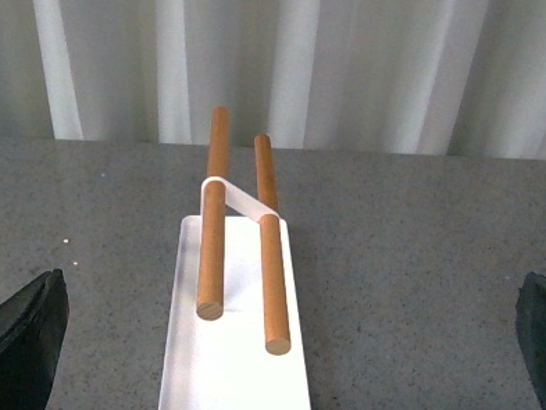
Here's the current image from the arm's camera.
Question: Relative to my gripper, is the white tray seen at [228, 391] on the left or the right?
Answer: left

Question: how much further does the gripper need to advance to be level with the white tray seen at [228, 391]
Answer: 193 millimeters

